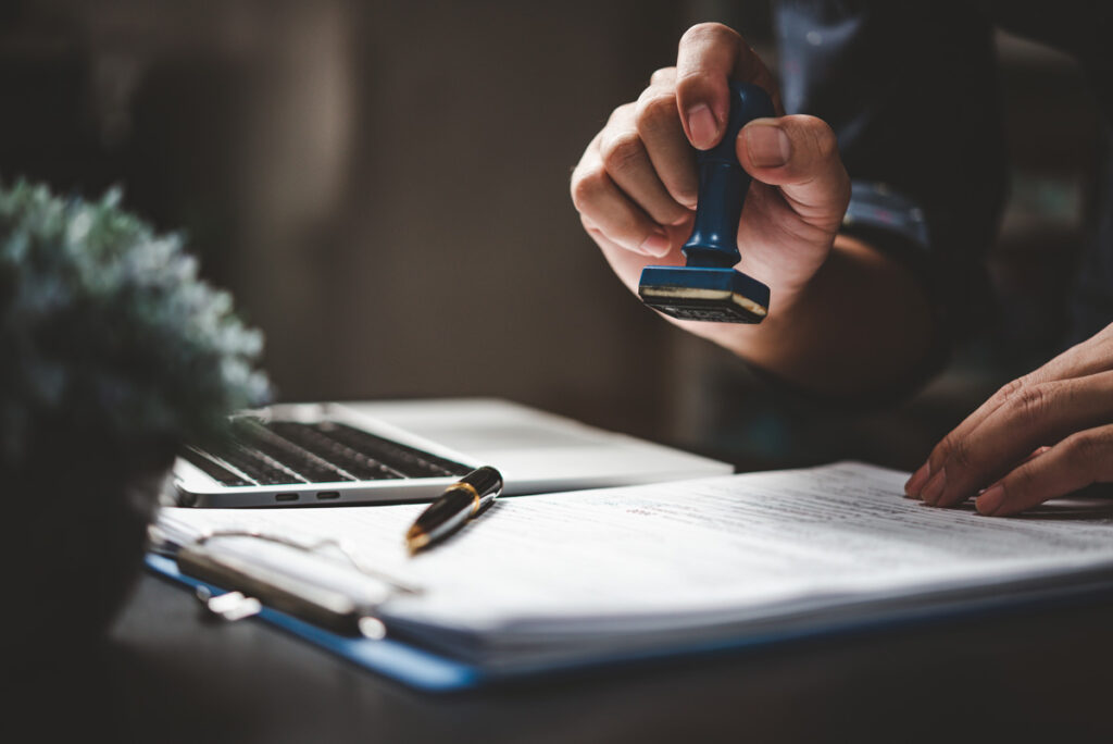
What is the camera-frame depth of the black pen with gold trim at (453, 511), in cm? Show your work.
Opposite edges: (405, 548), (501, 474)
True size across the line of sight ~ 5.2 cm
Size in the image = sqrt((501 - 405)**2 + (548 - 474)**2) = 121 px
Focal length ~ 930 px
Distance from the camera = focal length * true size / size in the image = 930 * 5.2 / 121 = 40.0 cm
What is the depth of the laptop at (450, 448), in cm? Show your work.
Opposite edges: (167, 487), (733, 469)
True size across the line of sight ~ 35.5 cm
Size in the image = sqrt((733 - 167)**2 + (487 - 469)**2) = 566 px
Distance from the camera = focal length * true size / size in the image = 930 * 35.5 / 566 = 58.3 cm
